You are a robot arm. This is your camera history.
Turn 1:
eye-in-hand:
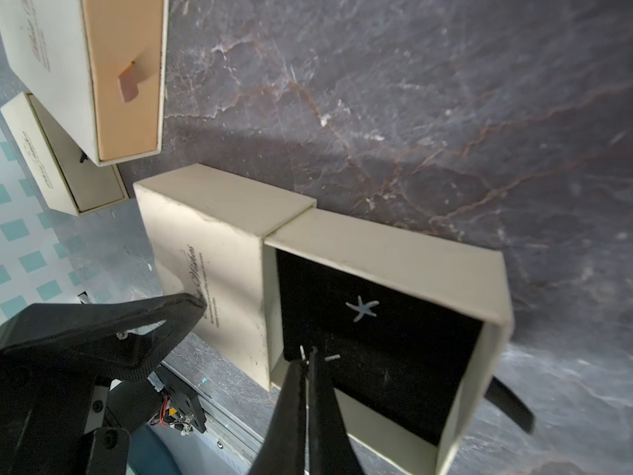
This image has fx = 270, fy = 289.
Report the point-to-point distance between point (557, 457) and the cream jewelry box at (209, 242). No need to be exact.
6 inches

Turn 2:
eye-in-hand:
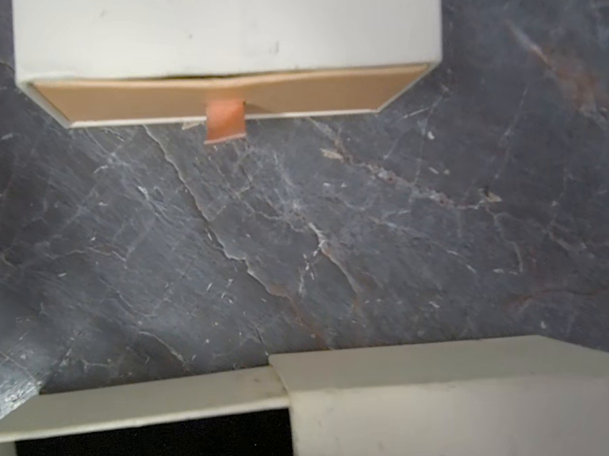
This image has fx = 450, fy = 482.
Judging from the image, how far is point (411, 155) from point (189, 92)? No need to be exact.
3 inches

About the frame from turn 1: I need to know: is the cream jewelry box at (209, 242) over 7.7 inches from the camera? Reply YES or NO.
NO

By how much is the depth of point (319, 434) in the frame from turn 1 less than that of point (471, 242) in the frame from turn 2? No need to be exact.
3 inches

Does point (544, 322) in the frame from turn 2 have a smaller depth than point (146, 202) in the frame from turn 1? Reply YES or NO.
NO

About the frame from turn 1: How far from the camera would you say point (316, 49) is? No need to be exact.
3 inches

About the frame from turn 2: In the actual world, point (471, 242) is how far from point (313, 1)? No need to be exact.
3 inches

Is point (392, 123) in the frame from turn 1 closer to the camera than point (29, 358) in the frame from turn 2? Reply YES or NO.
YES

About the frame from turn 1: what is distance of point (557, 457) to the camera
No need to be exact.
4 inches

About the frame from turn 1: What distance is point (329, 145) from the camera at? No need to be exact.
4 inches

